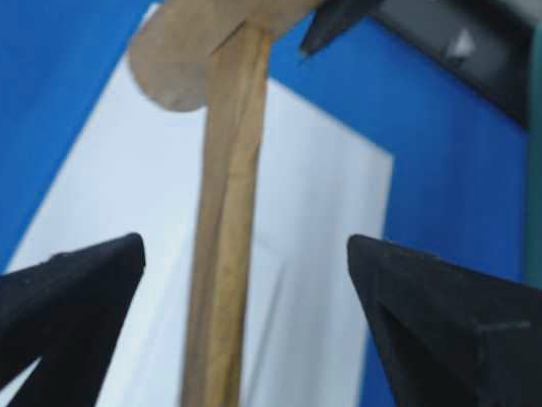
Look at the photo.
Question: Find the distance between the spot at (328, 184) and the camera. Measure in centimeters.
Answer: About 47.5 centimeters.

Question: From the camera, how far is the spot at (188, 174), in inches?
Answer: About 16.2 inches.

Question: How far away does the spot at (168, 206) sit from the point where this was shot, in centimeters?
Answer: About 39.5 centimeters.

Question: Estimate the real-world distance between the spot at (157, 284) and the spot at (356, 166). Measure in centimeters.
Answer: About 19.6 centimeters.

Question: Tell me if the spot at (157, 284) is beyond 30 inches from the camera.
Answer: No.

